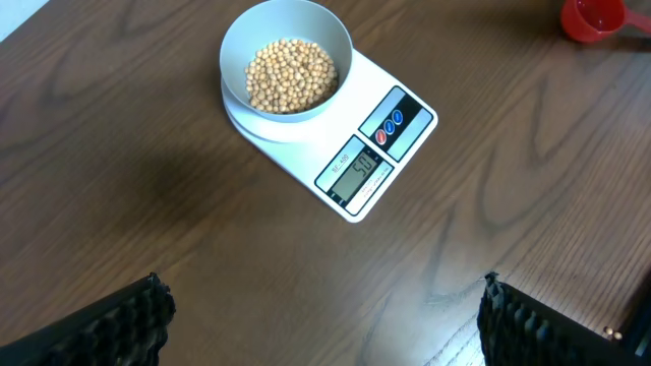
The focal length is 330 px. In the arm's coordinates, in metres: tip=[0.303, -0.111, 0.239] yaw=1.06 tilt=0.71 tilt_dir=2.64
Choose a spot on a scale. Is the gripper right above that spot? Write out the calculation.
Scale: at (344, 150)
Going straight down, the gripper lands at: (327, 277)
Error right in the image ≈ 0.015 m
Error up in the image ≈ 0.127 m
Image right, in the arm's axes = (cos(yaw), sin(yaw)) = (cos(1.06), sin(1.06)) = (0.489, 0.872)
Image up, in the arm's axes = (-sin(yaw), cos(yaw)) = (-0.872, 0.489)
Move = error right × image right + error up × image up = 0.015 × (0.489, 0.872) + 0.127 × (-0.872, 0.489) = (-0.103, 0.075) m
New position = tip + move = (0.303, -0.111) + (-0.103, 0.075) = (0.200, -0.036) m
Distance to move = √((-0.103)² + 0.075²) = 0.127 m
Lined up (within 0.02 m)? 0.127 ≥ 0.02, so no
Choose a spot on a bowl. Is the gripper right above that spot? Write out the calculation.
Bowl: at (288, 19)
Going straight down, the gripper lands at: (327, 277)
Error right in the image ≈ -0.042 m
Error up in the image ≈ 0.246 m
Image right, in the arm's axes = (cos(yaw), sin(yaw)) = (cos(1.06), sin(1.06)) = (0.489, 0.872)
Image up, in the arm's axes = (-sin(yaw), cos(yaw)) = (-0.872, 0.489)
Move = error right × image right + error up × image up = -0.042 × (0.489, 0.872) + 0.246 × (-0.872, 0.489) = (-0.235, 0.084) m
New position = tip + move = (0.303, -0.111) + (-0.235, 0.084) = (0.068, -0.027) m
Distance to move = √((-0.235)² + 0.084²) = 0.250 m
Lined up (within 0.02 m)? 0.250 ≥ 0.02, so no
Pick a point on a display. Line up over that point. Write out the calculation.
Display: at (358, 172)
Going straight down, the gripper lands at: (327, 277)
Error right in the image ≈ 0.030 m
Error up in the image ≈ 0.105 m
Image right, in the arm's axes = (cos(yaw), sin(yaw)) = (cos(1.06), sin(1.06)) = (0.489, 0.872)
Image up, in the arm's axes = (-sin(yaw), cos(yaw)) = (-0.872, 0.489)
Move = error right × image right + error up × image up = 0.030 × (0.489, 0.872) + 0.105 × (-0.872, 0.489) = (-0.077, 0.078) m
New position = tip + move = (0.303, -0.111) + (-0.077, 0.078) = (0.226, -0.033) m
Distance to move = √((-0.077)² + 0.078²) = 0.110 m
Lined up before the move (within 0.02 m)? 0.110 ≥ 0.02, so no
